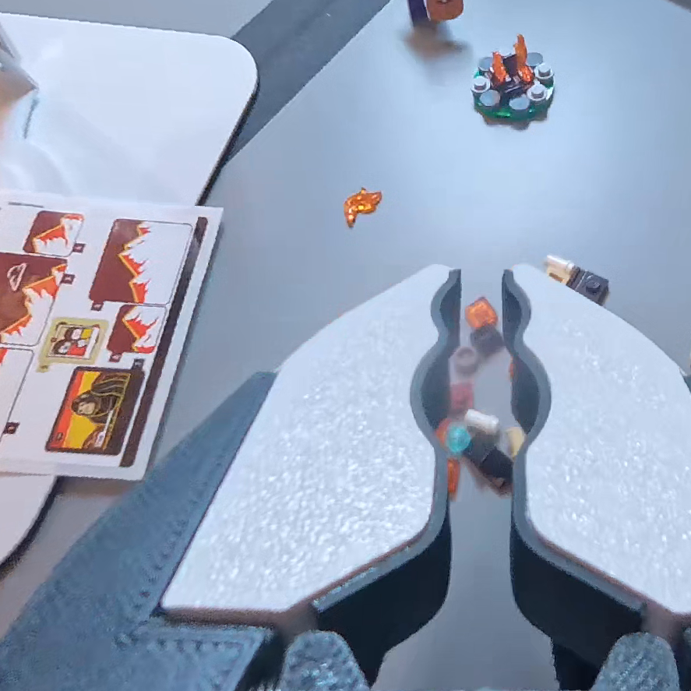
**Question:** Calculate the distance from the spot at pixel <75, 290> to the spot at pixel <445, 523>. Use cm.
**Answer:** 19.8 cm

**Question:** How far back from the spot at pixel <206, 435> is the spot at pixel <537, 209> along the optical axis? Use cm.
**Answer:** 12.0 cm

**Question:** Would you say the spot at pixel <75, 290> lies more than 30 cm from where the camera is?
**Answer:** Nope

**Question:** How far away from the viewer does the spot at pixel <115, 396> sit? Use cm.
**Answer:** 22.2 cm

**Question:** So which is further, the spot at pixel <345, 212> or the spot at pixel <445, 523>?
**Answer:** The spot at pixel <345, 212>

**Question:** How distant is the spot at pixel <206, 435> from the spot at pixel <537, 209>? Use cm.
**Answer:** 15.9 cm

